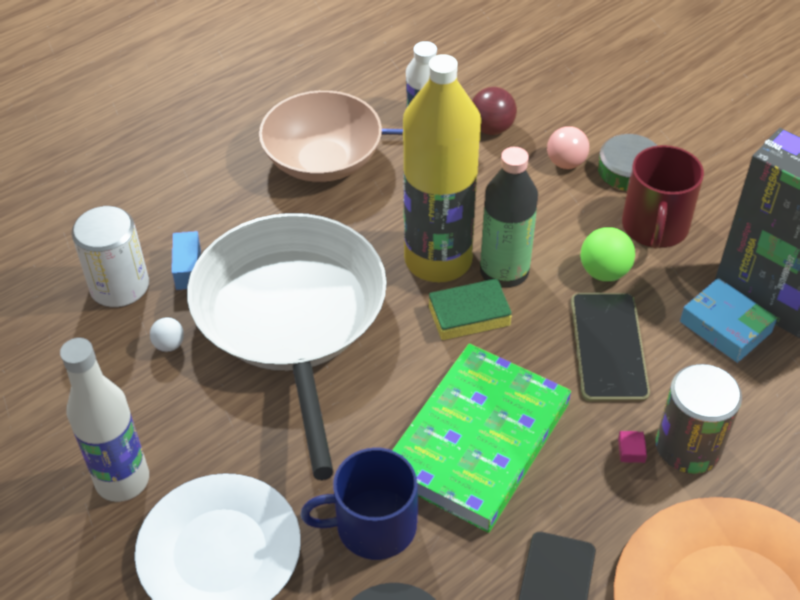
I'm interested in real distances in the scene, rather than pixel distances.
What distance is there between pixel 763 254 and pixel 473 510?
465mm

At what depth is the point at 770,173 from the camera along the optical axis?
50.83 inches

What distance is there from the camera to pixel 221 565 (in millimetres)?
1222

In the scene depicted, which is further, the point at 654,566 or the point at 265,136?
the point at 265,136

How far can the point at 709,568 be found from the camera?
1.216 meters

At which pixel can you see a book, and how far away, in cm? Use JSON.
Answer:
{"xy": [481, 435], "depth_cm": 129.5}

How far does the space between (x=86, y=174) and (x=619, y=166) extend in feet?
2.384

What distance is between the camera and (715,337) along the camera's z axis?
1.397 metres

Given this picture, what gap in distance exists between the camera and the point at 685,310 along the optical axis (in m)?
1.413

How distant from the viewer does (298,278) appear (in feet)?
4.852

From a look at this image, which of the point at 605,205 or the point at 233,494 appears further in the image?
the point at 605,205

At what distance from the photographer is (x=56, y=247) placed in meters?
1.522

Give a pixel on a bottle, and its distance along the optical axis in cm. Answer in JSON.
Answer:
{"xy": [509, 221], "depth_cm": 137.9}

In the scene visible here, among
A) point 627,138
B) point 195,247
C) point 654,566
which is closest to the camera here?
point 654,566

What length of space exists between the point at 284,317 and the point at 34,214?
0.392 meters

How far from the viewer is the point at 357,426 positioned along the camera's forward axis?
133.8cm

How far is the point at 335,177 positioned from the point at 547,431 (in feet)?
1.537

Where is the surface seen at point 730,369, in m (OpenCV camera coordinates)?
(0.392, 0.082, 1.386)

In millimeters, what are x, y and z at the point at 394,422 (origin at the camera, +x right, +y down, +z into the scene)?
(-6, 141, 1341)
